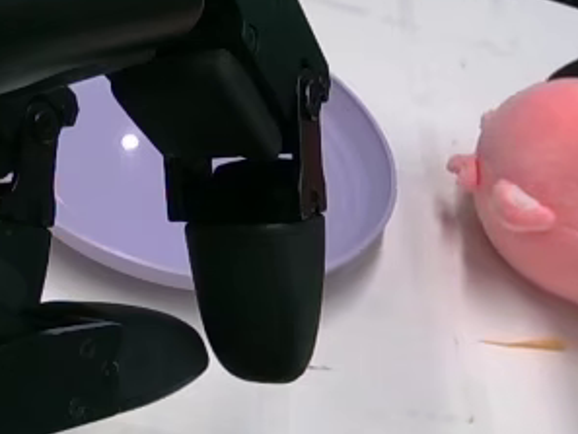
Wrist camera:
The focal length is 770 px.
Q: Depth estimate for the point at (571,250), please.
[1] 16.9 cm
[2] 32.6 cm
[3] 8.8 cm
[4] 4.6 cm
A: 2
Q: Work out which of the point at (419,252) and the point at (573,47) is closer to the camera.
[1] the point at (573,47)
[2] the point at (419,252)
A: 2
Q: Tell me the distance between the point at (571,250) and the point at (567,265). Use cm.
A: 0.8 cm
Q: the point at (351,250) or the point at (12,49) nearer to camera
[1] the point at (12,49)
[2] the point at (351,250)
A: 1
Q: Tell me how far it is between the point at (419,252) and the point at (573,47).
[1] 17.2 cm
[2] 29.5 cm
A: 2
